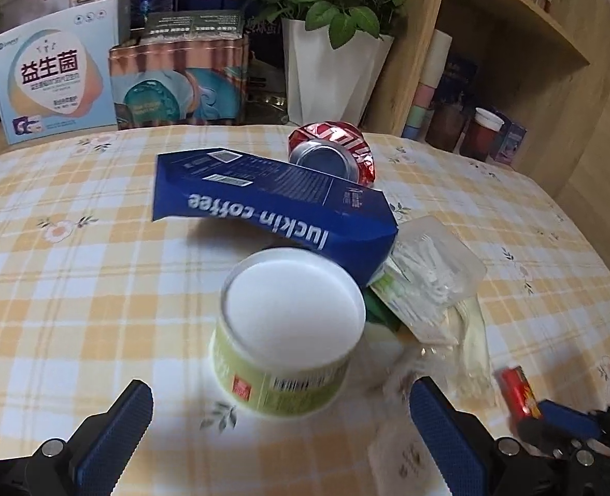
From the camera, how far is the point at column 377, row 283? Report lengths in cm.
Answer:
19.7 cm.
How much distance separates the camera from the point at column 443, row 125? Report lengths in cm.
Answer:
56.7 cm.
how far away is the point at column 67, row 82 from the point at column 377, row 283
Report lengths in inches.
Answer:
22.2 in.
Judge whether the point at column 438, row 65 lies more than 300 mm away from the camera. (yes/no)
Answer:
Yes.
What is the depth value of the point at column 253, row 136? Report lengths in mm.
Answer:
398 mm.
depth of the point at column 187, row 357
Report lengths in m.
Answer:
0.169 m.
